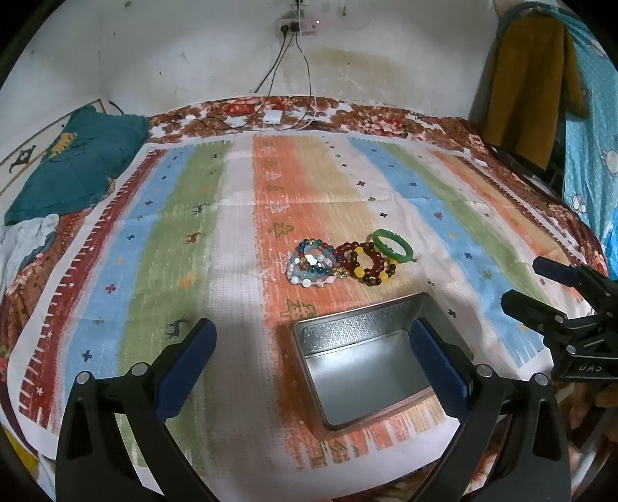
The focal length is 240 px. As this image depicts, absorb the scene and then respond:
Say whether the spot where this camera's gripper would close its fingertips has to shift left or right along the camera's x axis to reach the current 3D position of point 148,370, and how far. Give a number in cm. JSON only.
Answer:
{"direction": "left", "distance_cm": 5.8}

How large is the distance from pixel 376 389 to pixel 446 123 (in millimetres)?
1296

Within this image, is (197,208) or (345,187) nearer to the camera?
(197,208)

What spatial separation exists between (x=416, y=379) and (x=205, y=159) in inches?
25.73

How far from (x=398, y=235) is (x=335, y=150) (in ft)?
1.28

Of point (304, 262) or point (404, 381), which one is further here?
point (304, 262)

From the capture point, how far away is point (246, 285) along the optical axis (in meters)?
0.28

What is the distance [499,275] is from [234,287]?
442 millimetres

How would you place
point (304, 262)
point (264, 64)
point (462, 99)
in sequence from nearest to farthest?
point (304, 262)
point (264, 64)
point (462, 99)

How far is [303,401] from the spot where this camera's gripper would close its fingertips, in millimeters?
113

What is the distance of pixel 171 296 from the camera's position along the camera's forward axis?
258mm

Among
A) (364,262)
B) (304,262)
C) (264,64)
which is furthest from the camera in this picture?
(264,64)

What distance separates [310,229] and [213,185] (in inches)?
9.51

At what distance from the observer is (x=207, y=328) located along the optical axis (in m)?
0.10

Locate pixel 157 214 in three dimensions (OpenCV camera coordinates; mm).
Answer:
(-293, -77, 376)

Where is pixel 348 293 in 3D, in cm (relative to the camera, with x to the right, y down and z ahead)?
(4.4, 4.8, 29.6)

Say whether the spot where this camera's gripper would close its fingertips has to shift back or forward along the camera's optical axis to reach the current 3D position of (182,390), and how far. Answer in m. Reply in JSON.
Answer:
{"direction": "back", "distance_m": 0.062}

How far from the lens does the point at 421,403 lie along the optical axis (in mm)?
191

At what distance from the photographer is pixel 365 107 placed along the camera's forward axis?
3.110 ft

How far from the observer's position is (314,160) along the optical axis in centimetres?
58.0

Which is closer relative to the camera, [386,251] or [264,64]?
[386,251]

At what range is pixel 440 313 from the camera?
0.20 m

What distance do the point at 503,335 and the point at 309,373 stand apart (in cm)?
29.4

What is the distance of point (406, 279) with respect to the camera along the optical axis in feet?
1.04

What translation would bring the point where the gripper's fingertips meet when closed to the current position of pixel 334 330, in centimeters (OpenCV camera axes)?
(2.0, 3.4, 7.9)

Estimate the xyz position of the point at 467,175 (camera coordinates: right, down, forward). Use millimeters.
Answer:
(557, -287, 693)

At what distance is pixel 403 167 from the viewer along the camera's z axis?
2.030 feet
